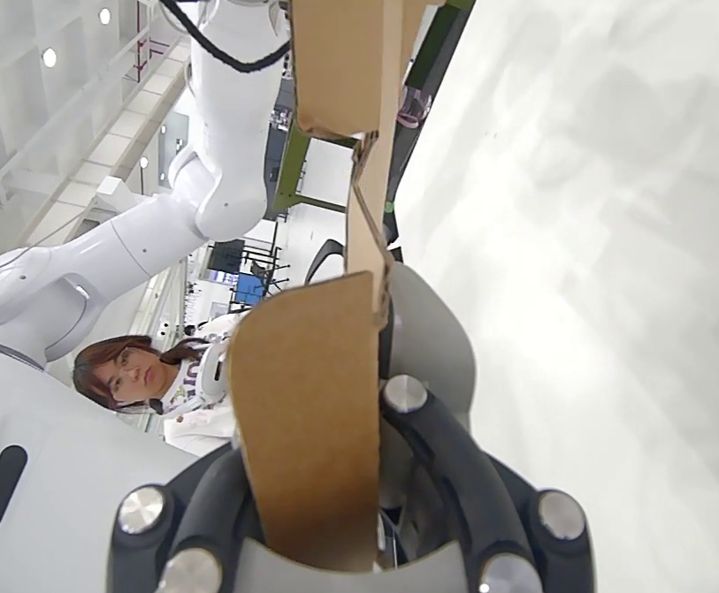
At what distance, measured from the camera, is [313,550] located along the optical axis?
0.263ft

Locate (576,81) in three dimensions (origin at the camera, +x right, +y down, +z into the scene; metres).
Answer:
(0.169, -0.168, 0.310)

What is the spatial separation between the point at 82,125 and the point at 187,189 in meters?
6.665

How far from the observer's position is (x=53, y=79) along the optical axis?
503.9 cm

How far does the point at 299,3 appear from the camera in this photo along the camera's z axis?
69mm

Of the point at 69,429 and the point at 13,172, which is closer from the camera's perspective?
the point at 69,429

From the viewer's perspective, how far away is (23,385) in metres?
0.401

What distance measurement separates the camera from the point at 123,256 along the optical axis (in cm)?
53.2

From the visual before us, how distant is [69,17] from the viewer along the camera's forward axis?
15.880ft

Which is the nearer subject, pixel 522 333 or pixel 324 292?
pixel 324 292

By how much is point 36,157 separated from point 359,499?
668.2cm

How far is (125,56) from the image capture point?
237.71 inches

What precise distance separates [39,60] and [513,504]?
664.1cm

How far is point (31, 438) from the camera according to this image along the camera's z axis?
0.374 meters

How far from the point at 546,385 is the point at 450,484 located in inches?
10.48

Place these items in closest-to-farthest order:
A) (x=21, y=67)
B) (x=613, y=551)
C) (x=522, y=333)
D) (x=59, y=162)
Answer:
(x=613, y=551) → (x=522, y=333) → (x=21, y=67) → (x=59, y=162)

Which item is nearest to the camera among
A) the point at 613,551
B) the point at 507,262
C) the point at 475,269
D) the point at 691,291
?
the point at 691,291

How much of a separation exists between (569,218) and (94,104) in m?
7.095

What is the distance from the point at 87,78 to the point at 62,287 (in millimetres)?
6709

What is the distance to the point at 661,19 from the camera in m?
0.237

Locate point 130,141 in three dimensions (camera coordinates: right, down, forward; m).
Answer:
(-3.237, -2.200, 5.867)

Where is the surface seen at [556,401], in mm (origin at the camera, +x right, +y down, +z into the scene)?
(140, 74, 293)

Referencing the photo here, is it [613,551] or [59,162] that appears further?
[59,162]
